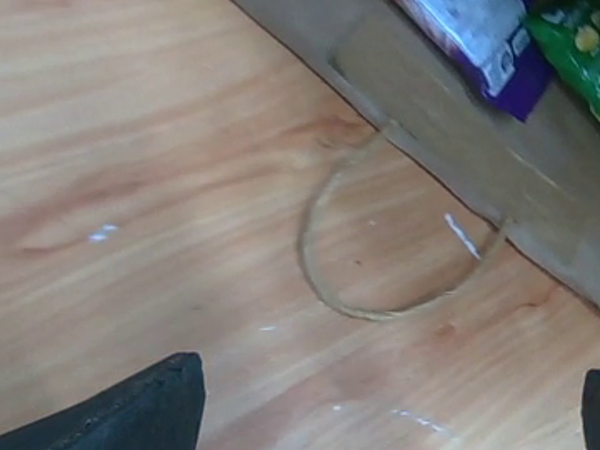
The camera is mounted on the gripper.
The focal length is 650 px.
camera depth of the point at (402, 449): 25.0cm
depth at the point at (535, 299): 30.4cm
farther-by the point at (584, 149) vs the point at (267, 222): 8.8cm
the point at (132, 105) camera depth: 25.9cm
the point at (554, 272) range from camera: 31.2cm
